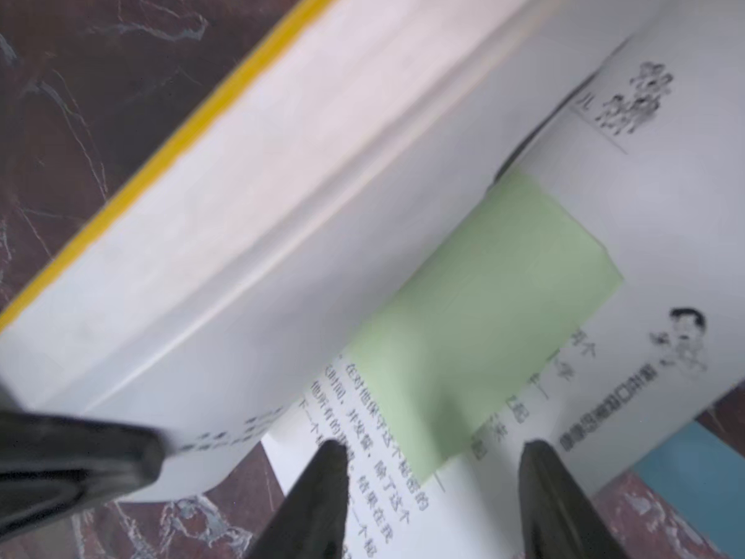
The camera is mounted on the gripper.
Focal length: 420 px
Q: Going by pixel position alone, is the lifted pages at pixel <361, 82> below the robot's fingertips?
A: No
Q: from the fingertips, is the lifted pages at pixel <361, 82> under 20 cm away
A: Yes
